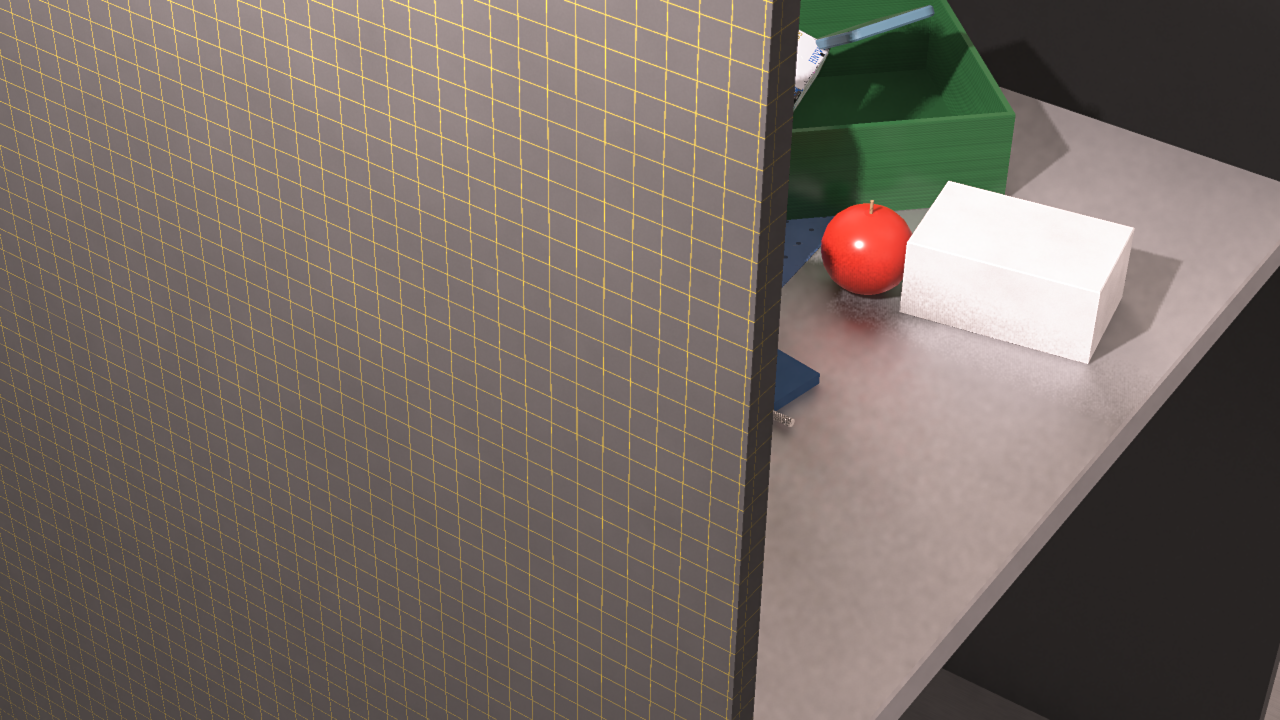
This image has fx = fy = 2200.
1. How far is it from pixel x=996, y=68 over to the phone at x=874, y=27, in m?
0.48 m
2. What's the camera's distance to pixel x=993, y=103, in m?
1.63 m
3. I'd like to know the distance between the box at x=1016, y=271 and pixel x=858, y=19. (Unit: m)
0.37 m
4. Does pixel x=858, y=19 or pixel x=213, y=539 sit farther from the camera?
pixel x=858, y=19
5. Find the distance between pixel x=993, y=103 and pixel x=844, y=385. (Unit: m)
0.30 m
